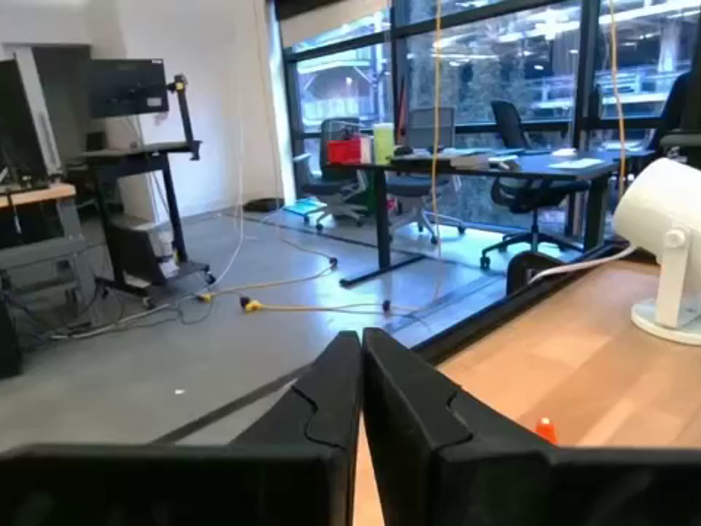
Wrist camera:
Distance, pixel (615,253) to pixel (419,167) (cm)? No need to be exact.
roughly 156 centimeters
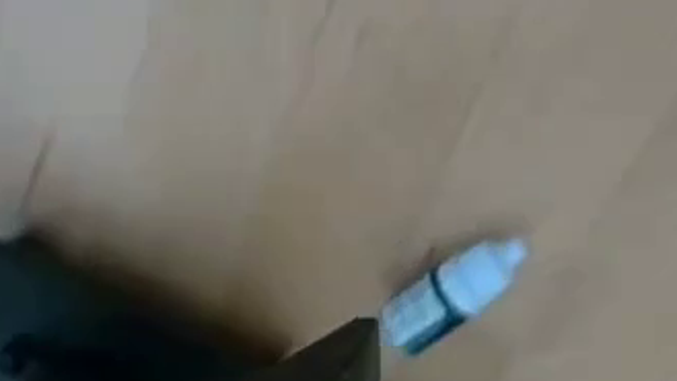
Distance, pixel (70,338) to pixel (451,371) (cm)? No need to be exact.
roughly 12 centimeters
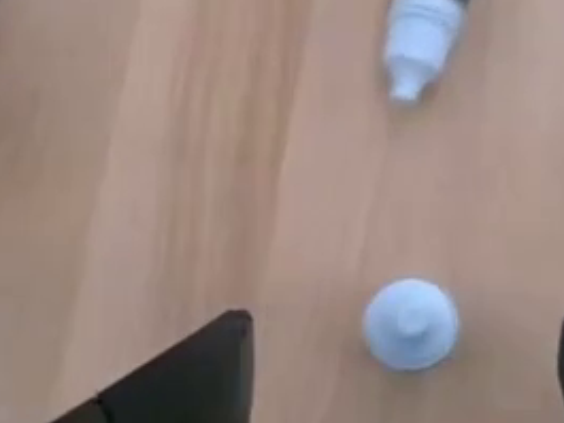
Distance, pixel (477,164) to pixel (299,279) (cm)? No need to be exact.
roughly 5 centimeters
